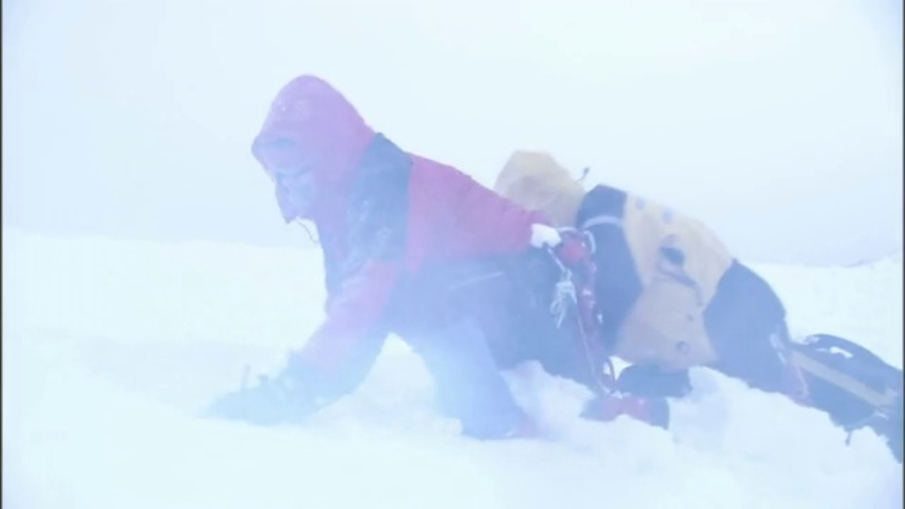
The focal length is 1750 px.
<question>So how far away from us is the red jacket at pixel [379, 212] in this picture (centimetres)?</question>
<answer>Roughly 406.3 centimetres</answer>
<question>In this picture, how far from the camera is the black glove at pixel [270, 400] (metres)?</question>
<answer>Roughly 3.973 metres</answer>
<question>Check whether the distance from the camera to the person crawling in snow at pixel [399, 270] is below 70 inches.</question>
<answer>No</answer>
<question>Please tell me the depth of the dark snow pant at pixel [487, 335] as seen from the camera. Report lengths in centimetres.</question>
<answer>Roughly 419.7 centimetres</answer>
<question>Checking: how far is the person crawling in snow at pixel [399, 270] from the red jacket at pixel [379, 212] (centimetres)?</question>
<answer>Roughly 14.3 centimetres</answer>
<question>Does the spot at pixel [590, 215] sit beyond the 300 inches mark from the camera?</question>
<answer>No</answer>
